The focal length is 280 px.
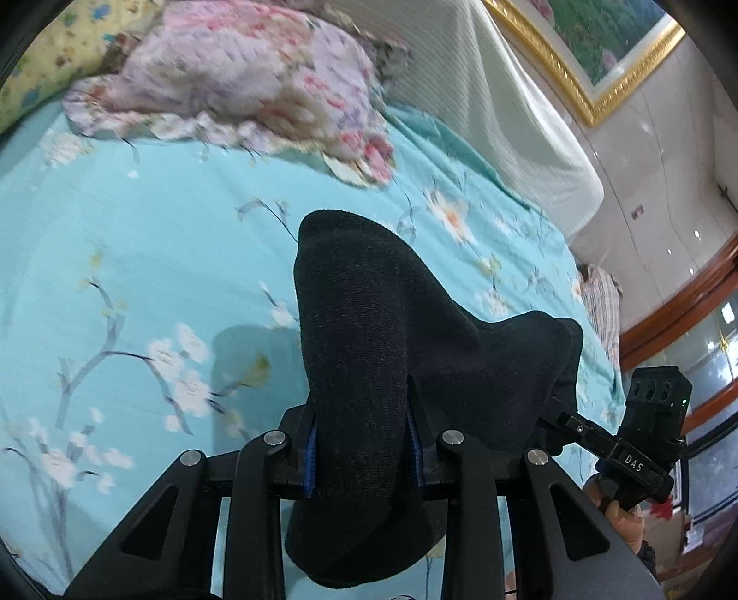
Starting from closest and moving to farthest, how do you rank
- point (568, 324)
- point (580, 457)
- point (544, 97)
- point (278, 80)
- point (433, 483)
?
point (433, 483), point (568, 324), point (278, 80), point (580, 457), point (544, 97)

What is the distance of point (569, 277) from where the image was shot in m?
0.700

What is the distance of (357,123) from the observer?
0.334m

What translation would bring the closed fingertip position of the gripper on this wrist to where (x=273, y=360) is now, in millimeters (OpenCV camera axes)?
(-63, 0, 61)

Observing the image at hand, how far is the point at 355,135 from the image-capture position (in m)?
0.343

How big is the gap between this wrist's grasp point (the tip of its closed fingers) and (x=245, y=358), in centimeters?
9.4

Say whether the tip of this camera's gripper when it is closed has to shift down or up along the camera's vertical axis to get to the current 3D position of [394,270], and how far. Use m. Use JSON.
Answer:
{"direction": "up", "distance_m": 0.052}

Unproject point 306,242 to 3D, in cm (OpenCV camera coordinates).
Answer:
(-2.5, -3.0, 12.1)

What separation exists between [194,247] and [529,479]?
9.57 inches

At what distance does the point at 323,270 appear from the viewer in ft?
0.358

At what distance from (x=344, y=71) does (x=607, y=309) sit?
5.644ft

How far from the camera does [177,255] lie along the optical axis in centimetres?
18.2

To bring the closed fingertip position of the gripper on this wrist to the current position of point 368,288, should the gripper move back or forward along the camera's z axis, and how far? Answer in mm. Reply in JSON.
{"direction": "back", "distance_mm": 22}

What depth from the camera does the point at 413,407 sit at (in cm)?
9.7

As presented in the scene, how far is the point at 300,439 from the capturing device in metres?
0.079

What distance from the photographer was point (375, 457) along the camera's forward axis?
0.082 metres

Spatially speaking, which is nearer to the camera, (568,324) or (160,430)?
(160,430)

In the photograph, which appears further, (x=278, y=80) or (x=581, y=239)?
(x=581, y=239)

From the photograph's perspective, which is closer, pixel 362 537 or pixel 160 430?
pixel 362 537

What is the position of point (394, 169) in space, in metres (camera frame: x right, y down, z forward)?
(0.050, -0.223, 0.411)

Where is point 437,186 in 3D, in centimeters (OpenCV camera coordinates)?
(12.5, -21.0, 43.8)

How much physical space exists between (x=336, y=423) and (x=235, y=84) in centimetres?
35.6

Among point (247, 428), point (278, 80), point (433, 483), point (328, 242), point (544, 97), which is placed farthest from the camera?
point (544, 97)

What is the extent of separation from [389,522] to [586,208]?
3.562 feet

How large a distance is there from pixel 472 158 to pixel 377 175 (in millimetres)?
305

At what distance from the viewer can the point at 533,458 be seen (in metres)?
0.064

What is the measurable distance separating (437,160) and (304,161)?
0.279m
